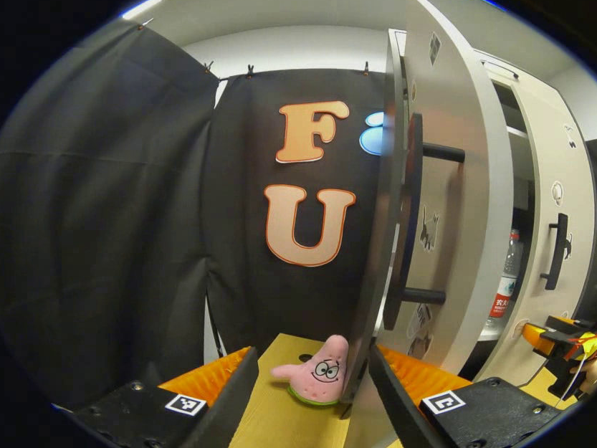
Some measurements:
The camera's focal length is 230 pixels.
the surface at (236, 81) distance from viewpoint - 91.7 cm.
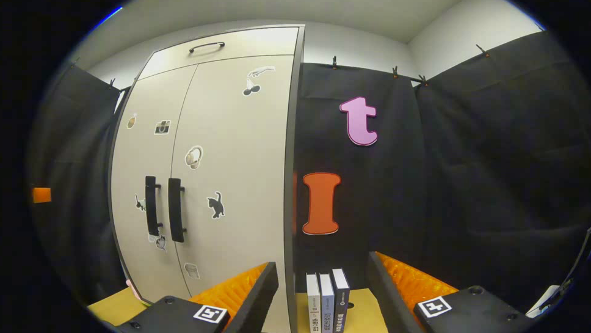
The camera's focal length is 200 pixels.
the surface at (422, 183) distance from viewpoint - 85.8 cm.
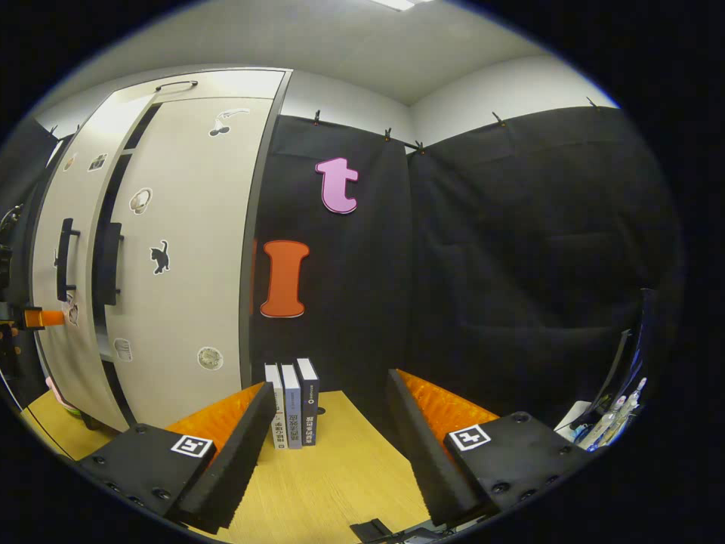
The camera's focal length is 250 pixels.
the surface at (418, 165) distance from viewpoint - 112.6 cm.
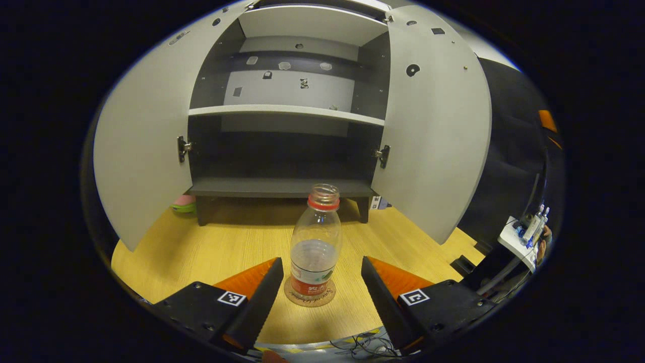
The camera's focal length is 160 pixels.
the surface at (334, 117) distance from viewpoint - 32.5 cm.
